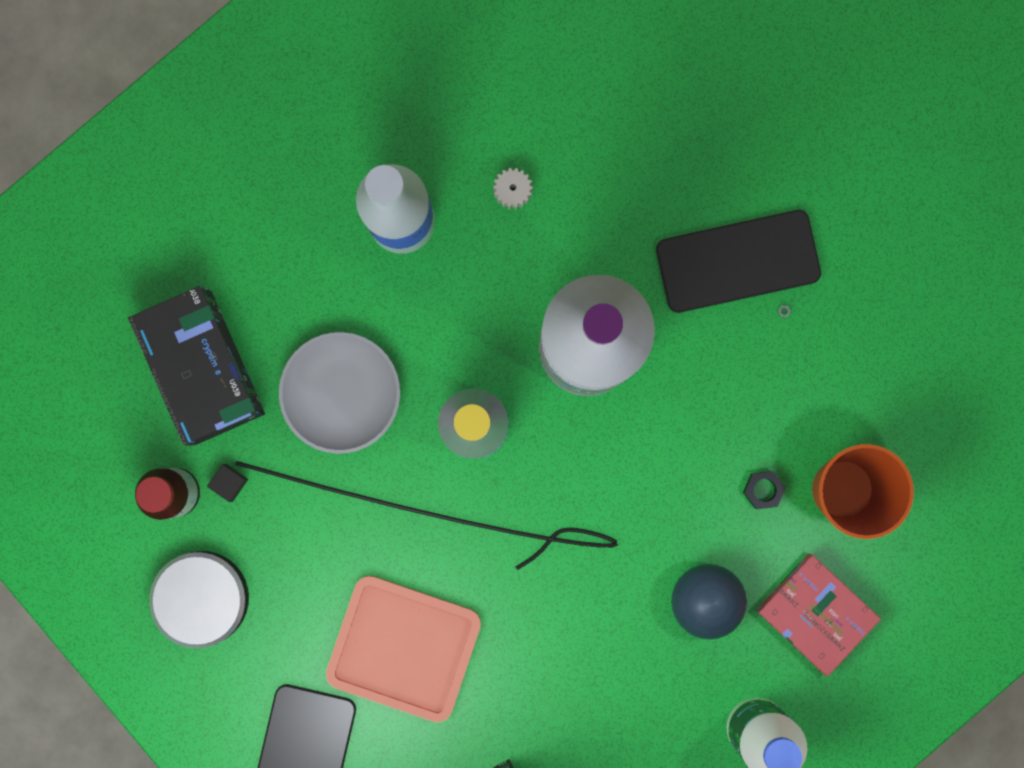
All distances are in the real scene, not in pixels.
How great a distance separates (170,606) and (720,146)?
646 mm

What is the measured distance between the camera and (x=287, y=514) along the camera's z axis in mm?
1701

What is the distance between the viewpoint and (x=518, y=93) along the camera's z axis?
1715 mm

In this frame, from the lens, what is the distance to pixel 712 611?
1630mm

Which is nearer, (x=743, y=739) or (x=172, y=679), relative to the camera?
(x=743, y=739)

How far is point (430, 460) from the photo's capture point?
1.702 meters

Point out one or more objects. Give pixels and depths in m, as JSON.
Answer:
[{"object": "bottle", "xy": [395, 208], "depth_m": 1.520}, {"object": "gear", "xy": [511, 182], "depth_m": 1.692}]

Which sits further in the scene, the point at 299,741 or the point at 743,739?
the point at 299,741

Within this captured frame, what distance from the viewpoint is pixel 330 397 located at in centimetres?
170.1

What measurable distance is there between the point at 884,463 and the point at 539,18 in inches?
20.07

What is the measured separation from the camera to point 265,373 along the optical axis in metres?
1.706

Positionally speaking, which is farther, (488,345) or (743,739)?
(488,345)

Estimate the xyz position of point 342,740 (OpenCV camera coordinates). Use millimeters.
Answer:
(-152, 320, 1684)

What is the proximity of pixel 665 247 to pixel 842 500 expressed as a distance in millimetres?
279

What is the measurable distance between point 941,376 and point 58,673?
140.8cm

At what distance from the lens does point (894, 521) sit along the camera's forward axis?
1.594m

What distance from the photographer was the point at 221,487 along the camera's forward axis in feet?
5.501

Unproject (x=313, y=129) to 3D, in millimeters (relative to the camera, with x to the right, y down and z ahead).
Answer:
(-181, -233, 1714)
